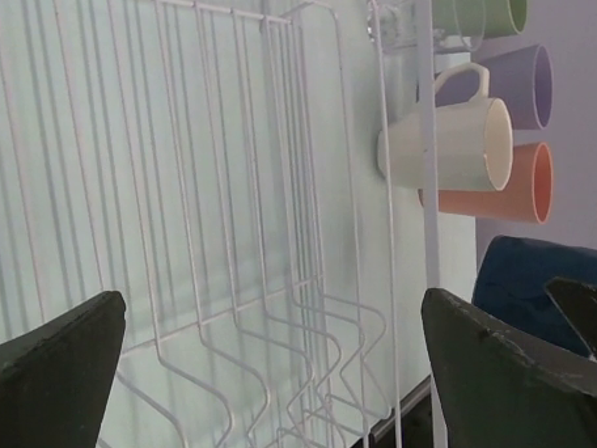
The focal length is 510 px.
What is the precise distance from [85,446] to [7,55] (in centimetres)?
19.9

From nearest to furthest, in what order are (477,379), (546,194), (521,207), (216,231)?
(477,379) < (216,231) < (521,207) < (546,194)

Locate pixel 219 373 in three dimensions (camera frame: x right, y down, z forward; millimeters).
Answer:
(-56, 105, 352)

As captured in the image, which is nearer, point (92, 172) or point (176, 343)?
point (92, 172)

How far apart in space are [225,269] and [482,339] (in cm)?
26.6

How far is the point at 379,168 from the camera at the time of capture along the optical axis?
519mm

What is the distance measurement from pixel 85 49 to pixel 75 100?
2.9cm

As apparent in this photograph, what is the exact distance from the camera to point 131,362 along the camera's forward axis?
29.4cm

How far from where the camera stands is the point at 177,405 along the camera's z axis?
322mm

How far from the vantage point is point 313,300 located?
1.438 ft

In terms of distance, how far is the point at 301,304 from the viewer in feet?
1.368

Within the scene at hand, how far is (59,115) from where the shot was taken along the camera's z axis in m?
0.258

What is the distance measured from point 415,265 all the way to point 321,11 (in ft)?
0.994

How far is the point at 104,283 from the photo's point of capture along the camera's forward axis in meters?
0.279

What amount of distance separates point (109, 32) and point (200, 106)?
0.243 feet

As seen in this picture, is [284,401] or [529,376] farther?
[284,401]

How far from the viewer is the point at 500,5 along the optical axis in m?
0.514

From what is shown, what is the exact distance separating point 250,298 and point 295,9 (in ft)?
0.750

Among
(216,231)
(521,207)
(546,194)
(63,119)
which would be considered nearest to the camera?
(63,119)

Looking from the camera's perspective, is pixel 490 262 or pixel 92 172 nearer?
pixel 92 172

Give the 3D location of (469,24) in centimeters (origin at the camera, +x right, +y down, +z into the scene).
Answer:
(16.8, -19.7, 51.6)

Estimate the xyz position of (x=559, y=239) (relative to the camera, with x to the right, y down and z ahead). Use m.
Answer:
(0.373, 0.022, 0.743)

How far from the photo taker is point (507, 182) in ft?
1.592
